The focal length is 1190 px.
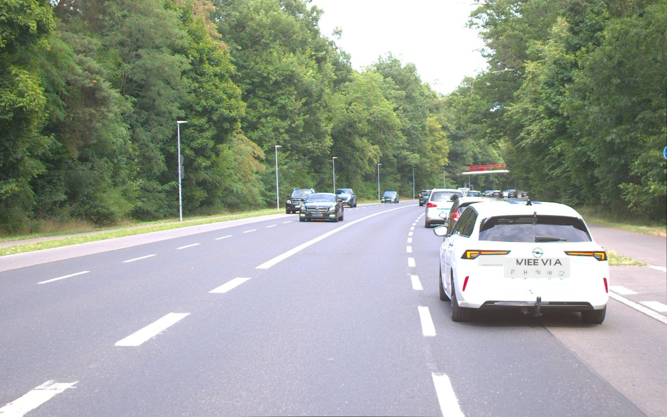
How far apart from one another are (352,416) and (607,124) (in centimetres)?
4500

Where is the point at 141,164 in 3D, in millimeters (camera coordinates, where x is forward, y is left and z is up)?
(63749, 10181, 2096)

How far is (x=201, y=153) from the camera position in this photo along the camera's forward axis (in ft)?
235

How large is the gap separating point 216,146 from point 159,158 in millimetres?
3580

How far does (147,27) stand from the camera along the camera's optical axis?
64.8m

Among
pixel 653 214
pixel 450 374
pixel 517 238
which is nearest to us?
pixel 450 374

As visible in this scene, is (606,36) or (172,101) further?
(172,101)

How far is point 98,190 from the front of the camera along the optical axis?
5445cm

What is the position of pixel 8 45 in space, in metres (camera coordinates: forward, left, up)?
(35.47, 9.60, 4.72)

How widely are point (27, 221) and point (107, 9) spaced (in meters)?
11.6

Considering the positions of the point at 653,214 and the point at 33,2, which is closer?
the point at 33,2

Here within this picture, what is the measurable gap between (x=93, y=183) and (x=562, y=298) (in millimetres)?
46206

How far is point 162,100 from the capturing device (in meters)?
67.8

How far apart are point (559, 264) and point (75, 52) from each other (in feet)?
107

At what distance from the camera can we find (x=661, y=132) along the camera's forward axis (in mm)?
48190

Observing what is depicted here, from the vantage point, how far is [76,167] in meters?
51.4

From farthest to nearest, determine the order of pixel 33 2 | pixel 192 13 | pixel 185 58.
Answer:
pixel 192 13, pixel 185 58, pixel 33 2

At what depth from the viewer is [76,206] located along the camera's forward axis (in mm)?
53084

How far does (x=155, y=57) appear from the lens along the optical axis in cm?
6402

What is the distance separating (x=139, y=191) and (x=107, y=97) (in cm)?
1189

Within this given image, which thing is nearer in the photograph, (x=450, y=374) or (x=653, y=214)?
(x=450, y=374)

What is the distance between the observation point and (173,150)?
73396 millimetres

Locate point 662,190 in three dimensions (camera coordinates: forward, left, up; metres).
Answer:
(44.60, -12.42, 0.50)
